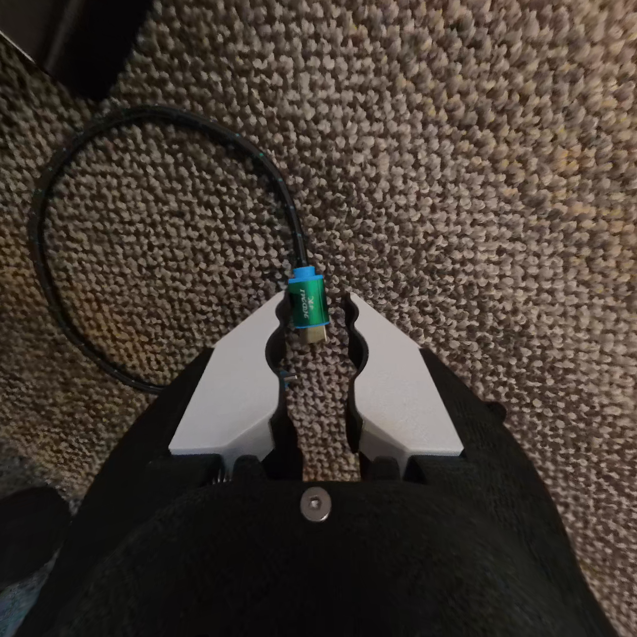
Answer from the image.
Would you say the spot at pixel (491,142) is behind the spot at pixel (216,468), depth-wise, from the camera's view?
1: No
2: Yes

2

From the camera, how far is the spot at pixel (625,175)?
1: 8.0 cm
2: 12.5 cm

2

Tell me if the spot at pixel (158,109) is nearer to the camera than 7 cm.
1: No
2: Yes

1

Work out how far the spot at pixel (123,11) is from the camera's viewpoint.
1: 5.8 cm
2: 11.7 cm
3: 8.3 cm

2

